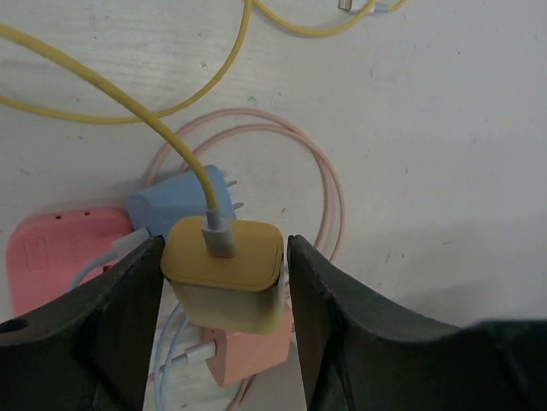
If I exchange the positions of the yellow plug near (235, 292) and the pink power strip, which way does the pink power strip travel in this photo, left or right?

right

Does moving the yellow plug near (235, 292) a short way to the left in the image take it farther from the pink power strip?

no

Moving the blue charger plug near (155, 208) which way, right or left, would make it less off-centre in the picture?

right

If the image were rotated by two quarter turns, would the blue charger plug near (155, 208) sit on the right or left?

right

